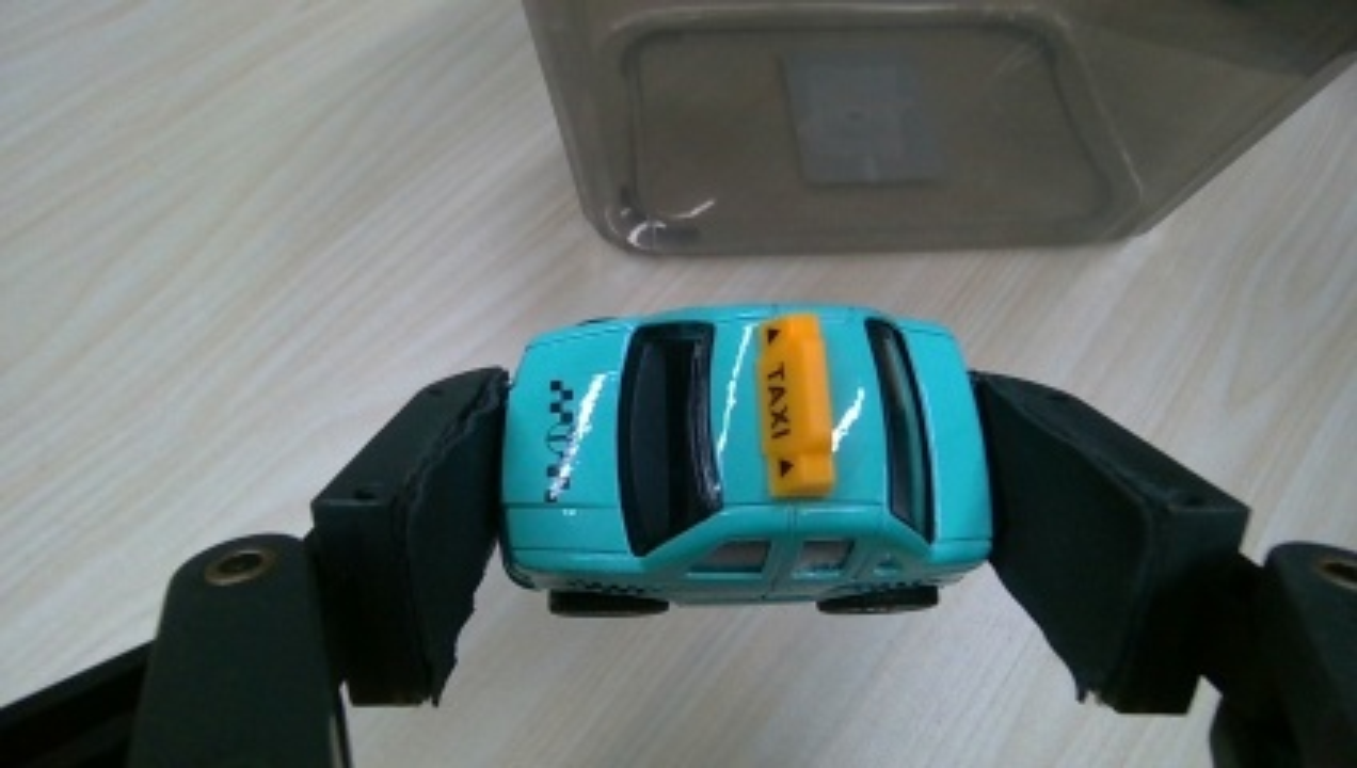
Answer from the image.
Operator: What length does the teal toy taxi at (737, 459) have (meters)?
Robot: 0.060 meters
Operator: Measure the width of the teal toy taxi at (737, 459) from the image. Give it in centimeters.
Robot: 3.6 centimeters
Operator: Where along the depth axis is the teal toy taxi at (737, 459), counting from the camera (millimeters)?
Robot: 77 millimeters
